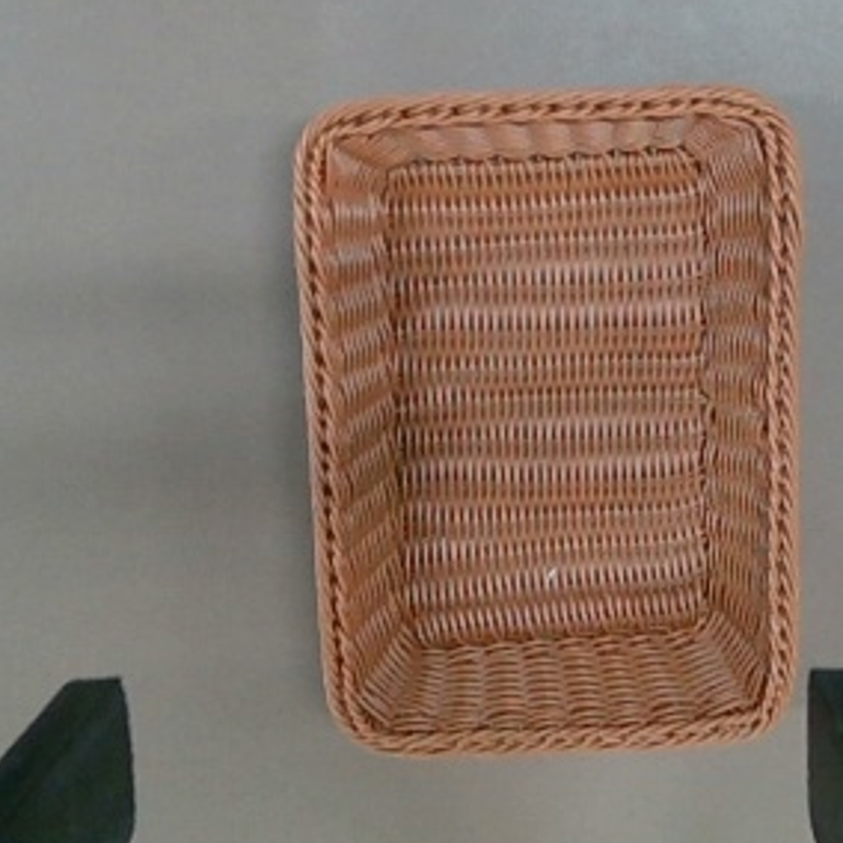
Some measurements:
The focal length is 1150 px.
For a two-finger grasp, how wide is the basket? Give it in cm. Digits only.
24.7
